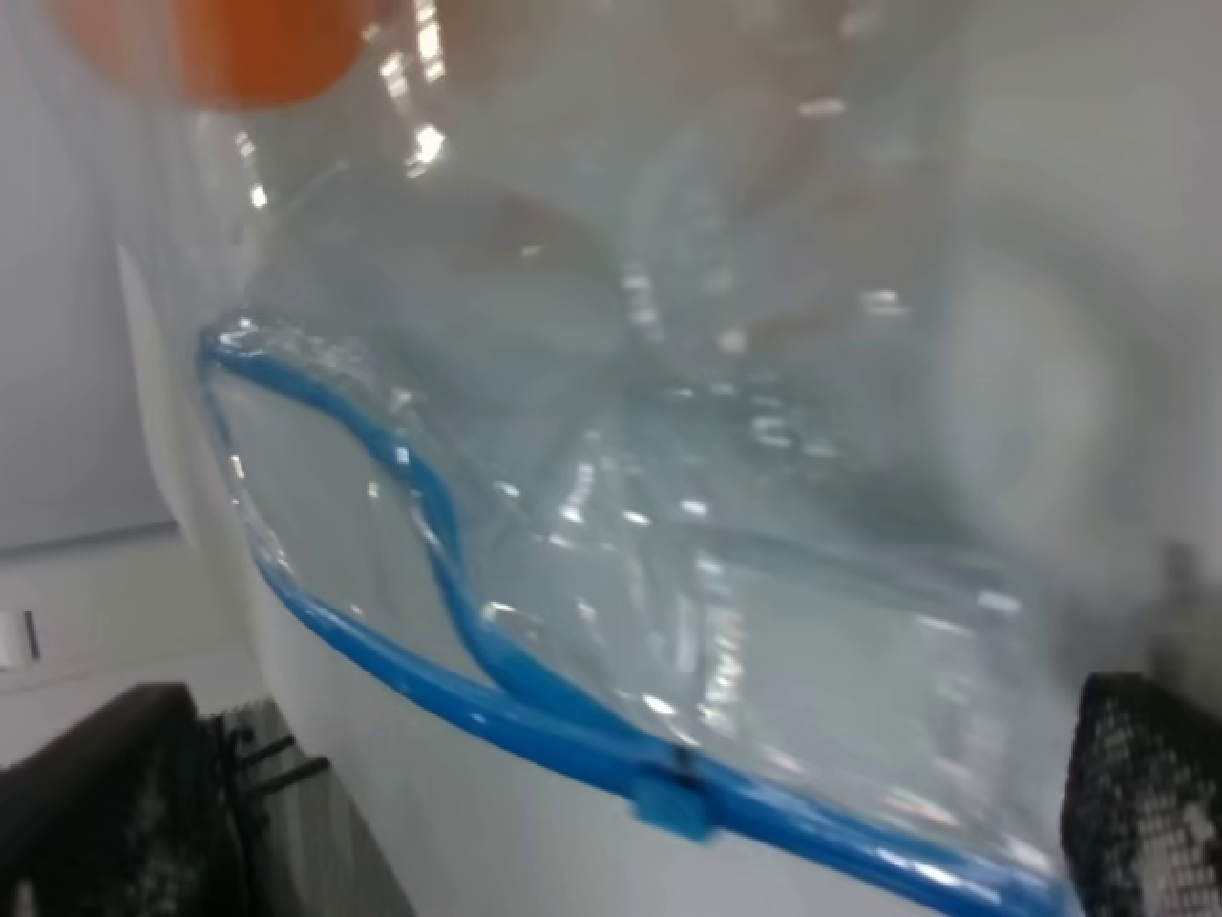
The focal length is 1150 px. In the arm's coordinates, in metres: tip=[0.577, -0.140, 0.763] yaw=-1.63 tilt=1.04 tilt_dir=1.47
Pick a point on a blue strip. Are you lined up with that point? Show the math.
Blue strip: pixel (990, 887)
Where the gripper would land, going straight down: (994, 639)
Gap right in the picture: about 0.008 m
Gap up in the picture: about -0.030 m
Picture right, in the arm's axes = (cos(yaw), sin(yaw)) = (cos(-1.63), sin(-1.63)) = (-0.059, -0.998)
Picture up, in the arm's axes = (-sin(yaw), cos(yaw)) = (0.998, -0.059)
Move = gap right * picture right + gap up * picture up = 0.008 * (-0.059, -0.998) + (-0.030) * (0.998, -0.059) = (-0.030, -0.006) m
Target = tip + move = (0.577, -0.140) + (-0.030, -0.006) = (0.547, -0.146) m
Distance to move = sqrt((-0.030)^2 + (-0.006)^2) = 0.031 m
Lined up (within 0.02 m)? 0.031 >= 0.02, so no
